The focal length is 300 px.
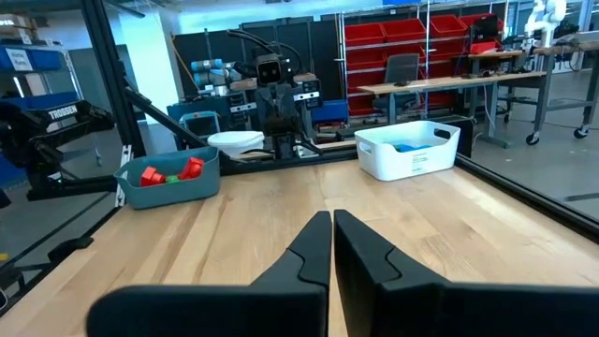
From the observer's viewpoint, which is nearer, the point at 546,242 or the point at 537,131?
the point at 546,242

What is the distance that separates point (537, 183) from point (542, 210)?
7.676ft

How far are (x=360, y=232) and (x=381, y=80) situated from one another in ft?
13.331

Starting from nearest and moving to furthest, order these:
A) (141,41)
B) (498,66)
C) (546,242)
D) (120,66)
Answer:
(546,242) < (120,66) < (498,66) < (141,41)

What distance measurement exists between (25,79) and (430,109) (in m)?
4.703

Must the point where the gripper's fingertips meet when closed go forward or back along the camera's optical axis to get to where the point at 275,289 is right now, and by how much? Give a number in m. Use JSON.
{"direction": "back", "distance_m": 0.073}

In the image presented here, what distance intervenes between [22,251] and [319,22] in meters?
3.824

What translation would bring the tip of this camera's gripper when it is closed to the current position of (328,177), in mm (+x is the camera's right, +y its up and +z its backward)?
(47, 4, -561)

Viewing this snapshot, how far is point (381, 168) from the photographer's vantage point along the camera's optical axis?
0.609 meters

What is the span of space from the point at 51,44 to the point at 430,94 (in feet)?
14.930

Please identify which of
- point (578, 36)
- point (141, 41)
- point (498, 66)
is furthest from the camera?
point (141, 41)

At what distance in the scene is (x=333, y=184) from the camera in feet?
2.072

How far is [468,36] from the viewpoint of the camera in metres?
3.656

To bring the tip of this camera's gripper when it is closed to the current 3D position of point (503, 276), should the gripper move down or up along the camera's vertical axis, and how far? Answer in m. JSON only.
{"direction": "down", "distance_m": 0.098}

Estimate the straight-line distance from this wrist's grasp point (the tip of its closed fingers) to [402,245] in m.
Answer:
0.330

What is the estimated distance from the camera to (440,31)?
12.020ft

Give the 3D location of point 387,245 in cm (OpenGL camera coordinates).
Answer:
(2.2, -1.9, -7.7)

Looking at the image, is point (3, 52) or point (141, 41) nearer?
point (3, 52)

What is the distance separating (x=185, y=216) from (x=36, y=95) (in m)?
4.041

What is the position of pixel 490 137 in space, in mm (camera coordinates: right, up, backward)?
(2100, 374, -3353)

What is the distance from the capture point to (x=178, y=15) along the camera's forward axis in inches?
173.53

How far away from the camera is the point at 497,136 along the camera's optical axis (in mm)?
3490

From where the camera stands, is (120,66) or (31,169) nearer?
(120,66)

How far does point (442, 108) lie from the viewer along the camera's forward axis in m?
3.812

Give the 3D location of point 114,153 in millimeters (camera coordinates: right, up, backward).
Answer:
(-2204, 199, -3558)

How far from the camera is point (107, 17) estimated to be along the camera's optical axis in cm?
65.3

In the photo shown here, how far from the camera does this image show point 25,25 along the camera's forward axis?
3.409 meters
